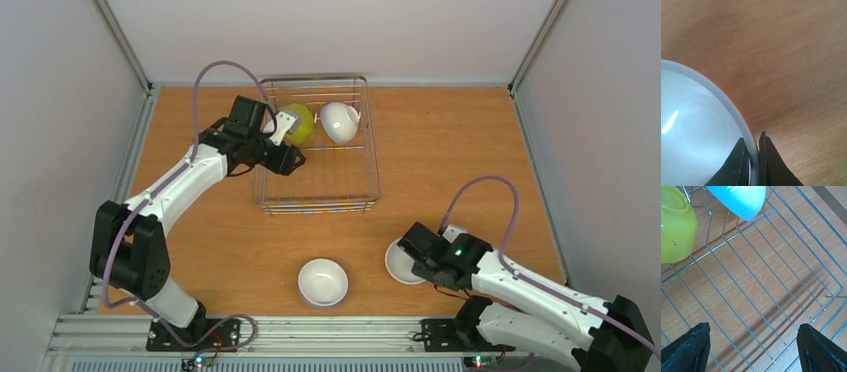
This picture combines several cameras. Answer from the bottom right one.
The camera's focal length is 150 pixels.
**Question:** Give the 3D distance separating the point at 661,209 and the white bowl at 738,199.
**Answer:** 8.8 centimetres.

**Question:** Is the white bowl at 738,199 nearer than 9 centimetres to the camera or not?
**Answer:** Nope.

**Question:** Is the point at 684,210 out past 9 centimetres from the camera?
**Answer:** Yep.

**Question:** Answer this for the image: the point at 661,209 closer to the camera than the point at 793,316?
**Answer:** Yep.

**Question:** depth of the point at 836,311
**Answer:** 29.0 centimetres.

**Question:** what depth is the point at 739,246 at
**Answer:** 28.1 centimetres.

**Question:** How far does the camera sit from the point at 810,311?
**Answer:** 28.0 centimetres.

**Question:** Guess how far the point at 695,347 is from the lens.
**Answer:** 7.8 centimetres.

